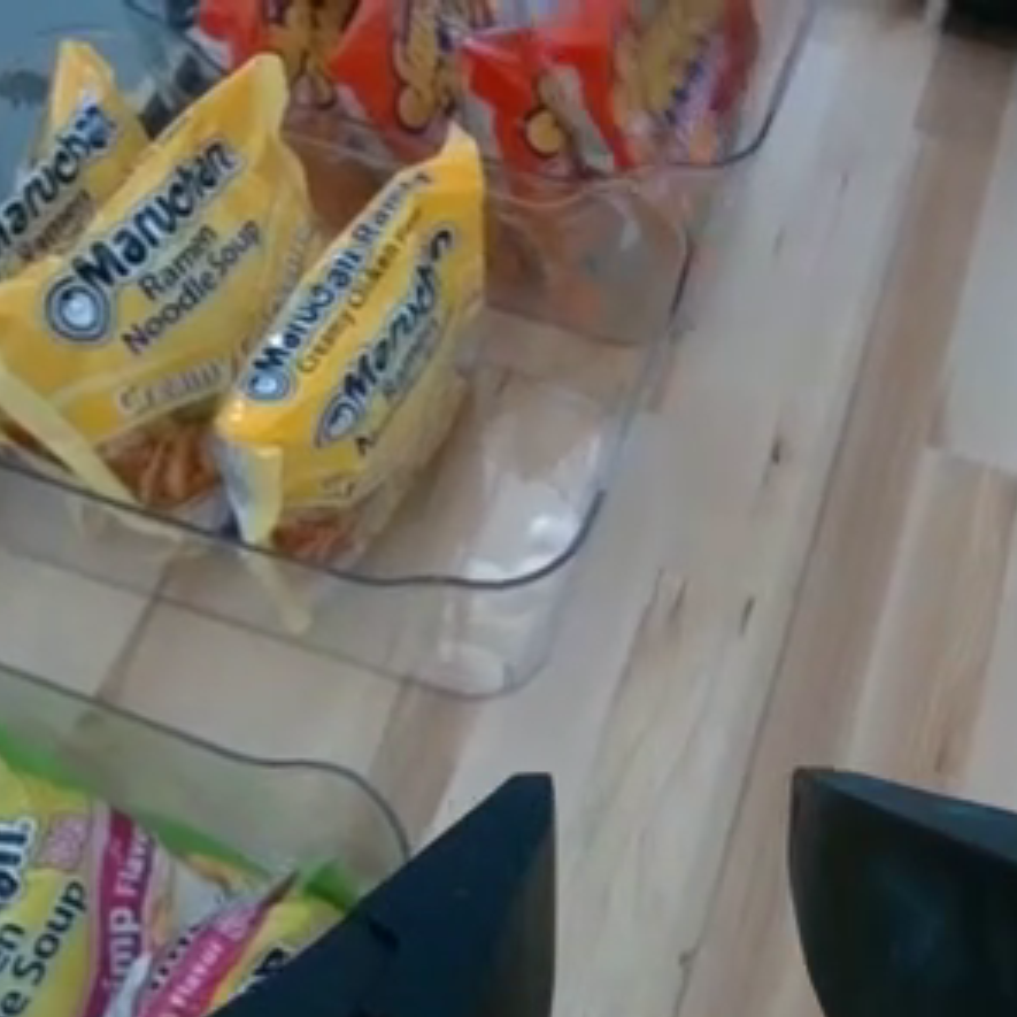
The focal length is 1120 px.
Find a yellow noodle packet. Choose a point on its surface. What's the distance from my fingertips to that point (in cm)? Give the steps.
Where the fingertips would meet: at (672, 827), depth ≈ 11.0 cm
Yellow noodle packet: at (332, 425), depth ≈ 34.4 cm
Forward = object depth − fingertip depth = 34.4 − 11.0 = 23.4 cm
Right of the fingertips ≈ -8.3 cm
Down from the fingertips ≈ -8.3 cm
Total distance = √(forward² + right² + down²) = √(23.4² + (-8.3)² + (-8.3)²) = 26.2 cm
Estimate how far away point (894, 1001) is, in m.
0.081
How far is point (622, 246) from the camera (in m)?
0.458
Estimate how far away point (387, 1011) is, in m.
0.061
